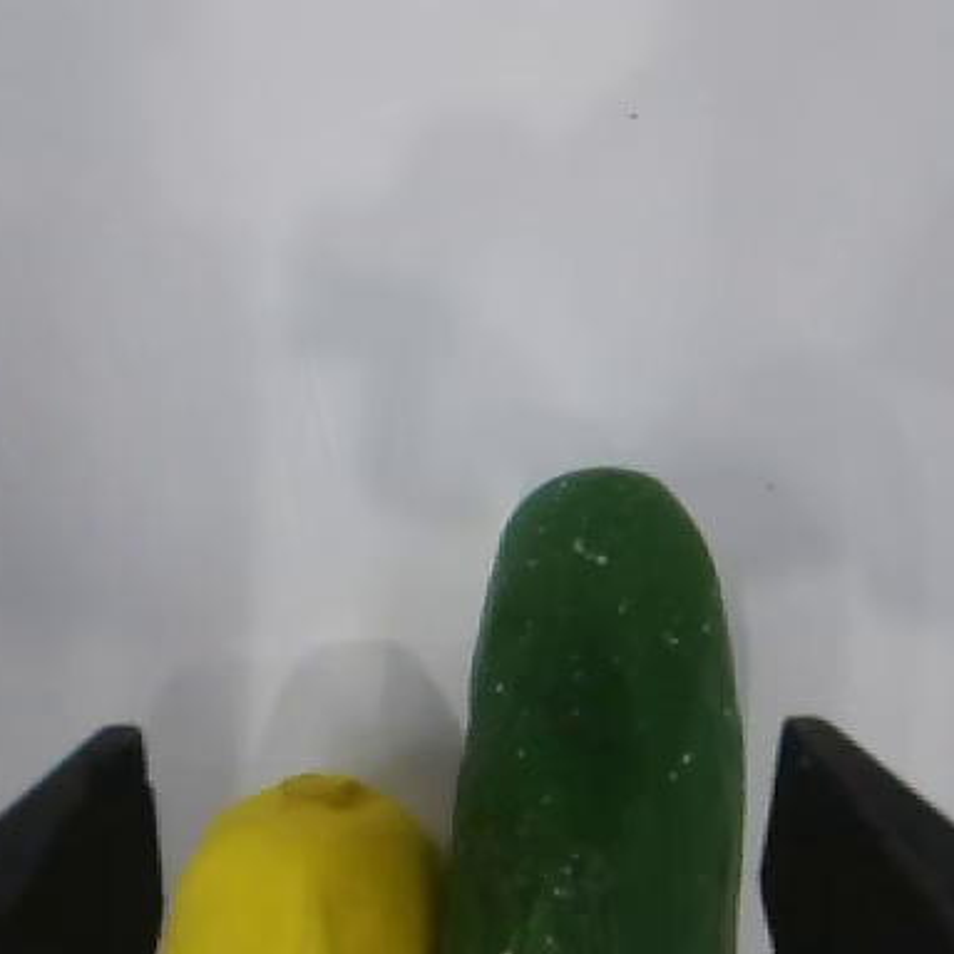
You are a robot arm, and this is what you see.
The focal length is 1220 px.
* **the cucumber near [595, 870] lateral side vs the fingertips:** right
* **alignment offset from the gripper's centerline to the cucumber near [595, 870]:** 1.9 centimetres to the right, then 3.1 centimetres down
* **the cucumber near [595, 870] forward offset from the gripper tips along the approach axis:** 2.8 centimetres
